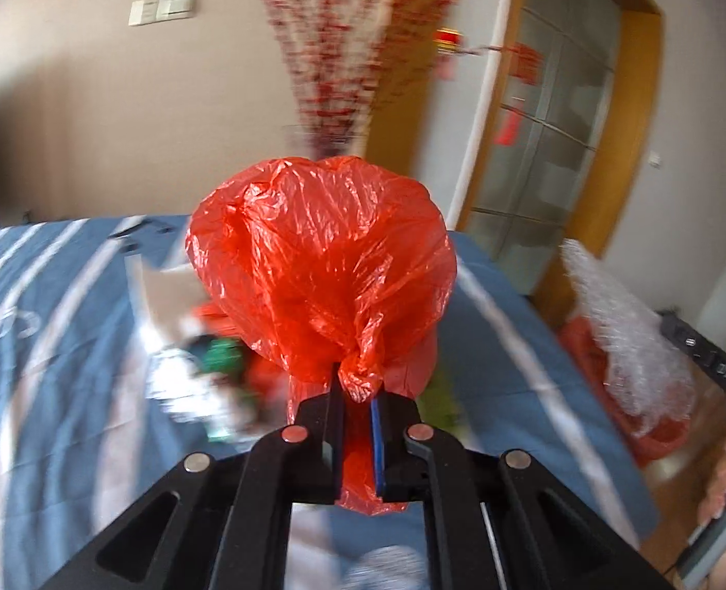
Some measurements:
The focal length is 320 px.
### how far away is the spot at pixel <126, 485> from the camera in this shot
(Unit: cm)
Estimated at 14.1 centimeters.

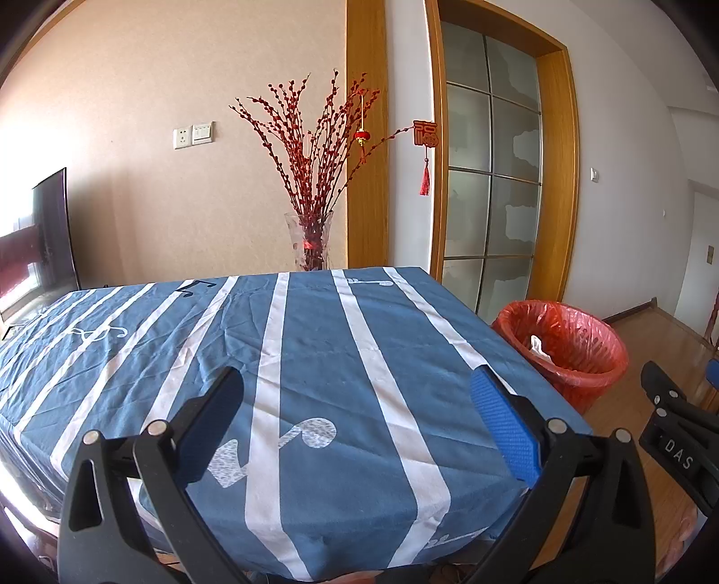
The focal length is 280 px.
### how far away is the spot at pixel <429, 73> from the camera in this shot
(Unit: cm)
Estimated at 85.1 centimeters.

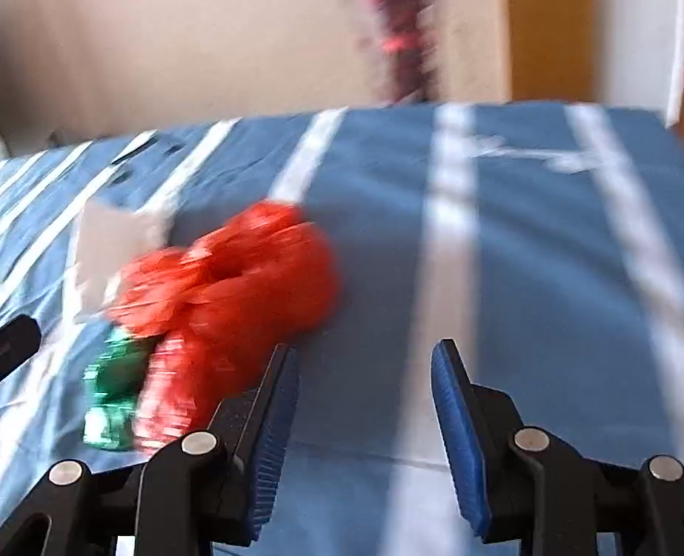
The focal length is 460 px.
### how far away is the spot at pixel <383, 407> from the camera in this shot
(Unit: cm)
Estimated at 21.3 centimeters.

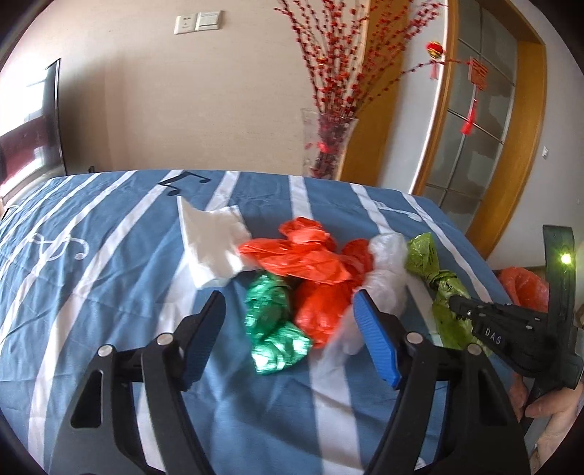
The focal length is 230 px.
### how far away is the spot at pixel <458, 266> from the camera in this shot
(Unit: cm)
Estimated at 28.1 centimeters.

